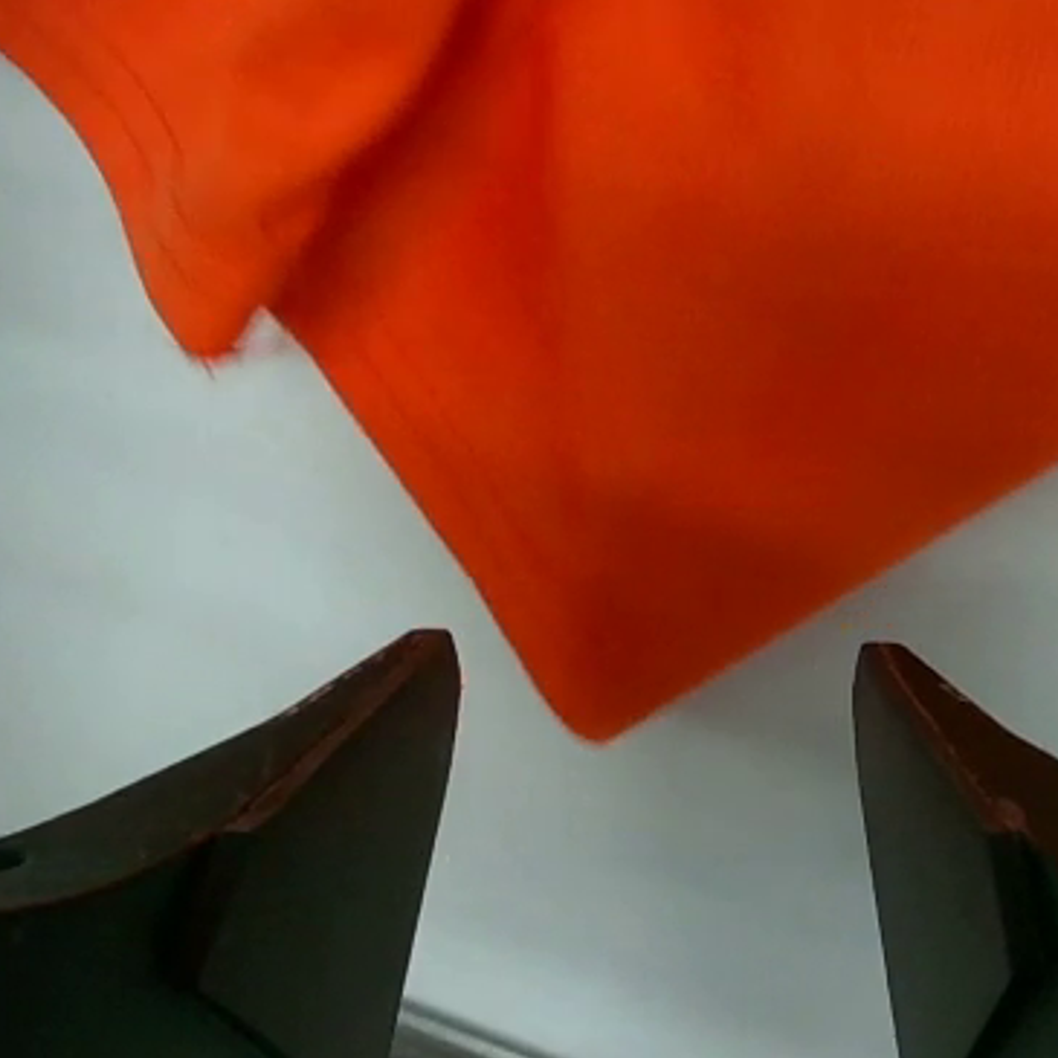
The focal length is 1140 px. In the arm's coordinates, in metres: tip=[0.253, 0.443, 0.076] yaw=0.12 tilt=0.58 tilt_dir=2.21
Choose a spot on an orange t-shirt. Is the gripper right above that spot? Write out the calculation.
Orange t-shirt: pixel (879, 184)
Spot straight below the gripper: (749, 548)
Offset right in the image ≈ 0.018 m
Offset up in the image ≈ 0.059 m
Image right, in the arm's axes = (cos(yaw), sin(yaw)) = (cos(0.12), sin(0.12)) = (0.993, 0.120)
Image up, in the arm's axes = (-sin(yaw), cos(yaw)) = (-0.120, 0.993)
Move = offset right * image right + offset up * image up = 0.018 * (0.993, 0.120) + 0.059 * (-0.120, 0.993) = (0.011, 0.061) m
New position = tip + move = (0.253, 0.443) + (0.011, 0.061) = (0.264, 0.504) m
Distance to move = sqrt(0.011^2 + 0.061^2) = 0.062 m
Lined up (within 0.02 m)? 0.062 >= 0.02, so no
